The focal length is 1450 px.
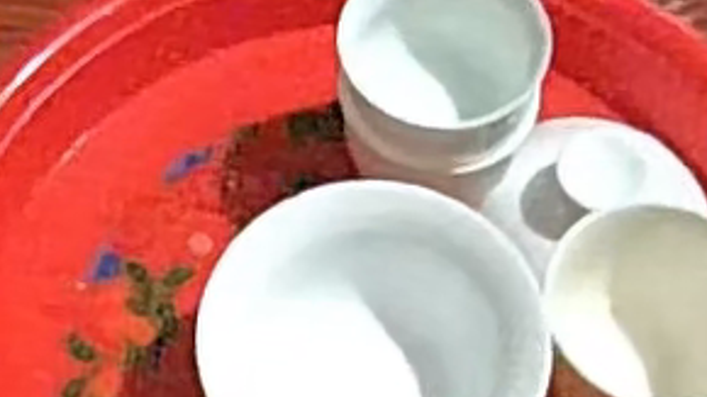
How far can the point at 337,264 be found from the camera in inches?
15.18

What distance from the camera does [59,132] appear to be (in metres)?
0.434

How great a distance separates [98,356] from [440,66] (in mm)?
124

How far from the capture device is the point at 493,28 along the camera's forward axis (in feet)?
1.284

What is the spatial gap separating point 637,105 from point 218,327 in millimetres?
156

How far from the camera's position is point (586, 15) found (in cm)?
43.5

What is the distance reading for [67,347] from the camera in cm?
40.4

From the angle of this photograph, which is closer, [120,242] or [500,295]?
[500,295]

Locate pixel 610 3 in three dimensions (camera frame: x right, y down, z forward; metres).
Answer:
(0.076, -0.058, 0.429)

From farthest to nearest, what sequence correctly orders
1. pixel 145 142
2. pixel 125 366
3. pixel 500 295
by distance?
1. pixel 145 142
2. pixel 125 366
3. pixel 500 295

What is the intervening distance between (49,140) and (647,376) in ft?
0.607

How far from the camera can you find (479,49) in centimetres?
39.5

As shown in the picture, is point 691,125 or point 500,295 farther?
point 691,125

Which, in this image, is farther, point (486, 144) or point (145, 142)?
point (145, 142)

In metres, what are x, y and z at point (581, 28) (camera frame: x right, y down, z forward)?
(0.069, -0.052, 0.440)

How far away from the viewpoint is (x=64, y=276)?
41.3 centimetres

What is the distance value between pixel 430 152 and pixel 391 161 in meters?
0.011

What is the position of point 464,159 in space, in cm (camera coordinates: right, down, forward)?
(3.0, -1.0, 38.9)

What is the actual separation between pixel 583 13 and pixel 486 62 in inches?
2.18

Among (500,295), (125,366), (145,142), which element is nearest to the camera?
(500,295)

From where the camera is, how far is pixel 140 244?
42.1cm

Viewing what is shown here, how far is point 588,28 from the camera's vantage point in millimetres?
438

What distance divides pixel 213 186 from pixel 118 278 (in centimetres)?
4.0
